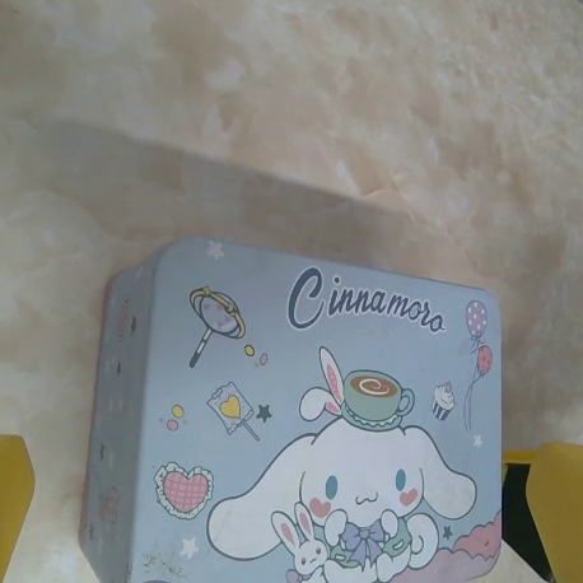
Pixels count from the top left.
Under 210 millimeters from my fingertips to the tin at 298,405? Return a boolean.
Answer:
true
